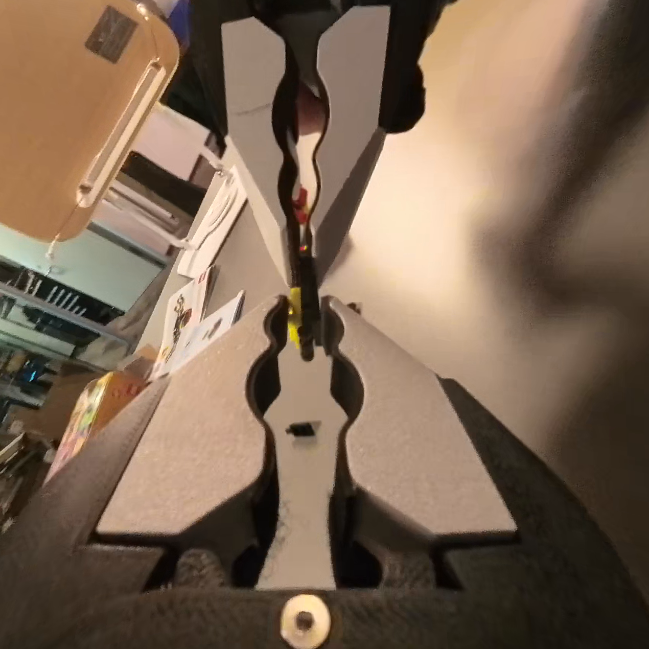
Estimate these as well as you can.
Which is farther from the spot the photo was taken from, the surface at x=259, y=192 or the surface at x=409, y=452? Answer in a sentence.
Between the surface at x=259, y=192 and the surface at x=409, y=452, the object deeper in the scene is the surface at x=259, y=192.

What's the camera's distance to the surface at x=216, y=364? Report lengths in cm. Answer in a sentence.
The camera's distance to the surface at x=216, y=364 comes out to 9.9 cm.

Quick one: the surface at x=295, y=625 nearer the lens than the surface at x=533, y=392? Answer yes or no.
Yes

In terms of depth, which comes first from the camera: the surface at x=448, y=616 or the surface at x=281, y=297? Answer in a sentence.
Of the surface at x=281, y=297 and the surface at x=448, y=616, the one nearer the lens is the surface at x=448, y=616.

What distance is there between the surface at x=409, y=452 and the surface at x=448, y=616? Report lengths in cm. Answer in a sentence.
Between the surface at x=409, y=452 and the surface at x=448, y=616, the distance is 3.0 cm.

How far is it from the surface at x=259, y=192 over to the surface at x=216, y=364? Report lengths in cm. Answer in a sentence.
The estimated distance from the surface at x=216, y=364 to the surface at x=259, y=192 is 8.6 cm.

